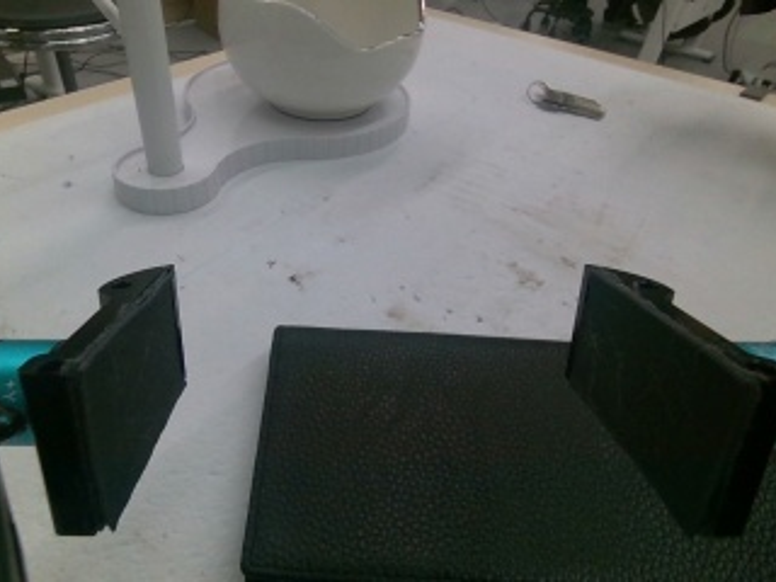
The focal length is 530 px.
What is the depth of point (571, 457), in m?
0.171
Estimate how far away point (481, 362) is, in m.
0.199
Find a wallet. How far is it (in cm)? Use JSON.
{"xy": [444, 471], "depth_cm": 16.4}
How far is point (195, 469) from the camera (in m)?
0.178
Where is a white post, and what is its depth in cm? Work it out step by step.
Location: (146, 78)
Endpoints: (133, 90), (172, 84)
Apparent size = sqrt((172 - 133)**2 + (90 - 84)**2) = 39 px
Real size ~ 1.9 cm
Depth = focal length * real size / apparent size = 530 * 1.9 / 39 = 25.8 cm
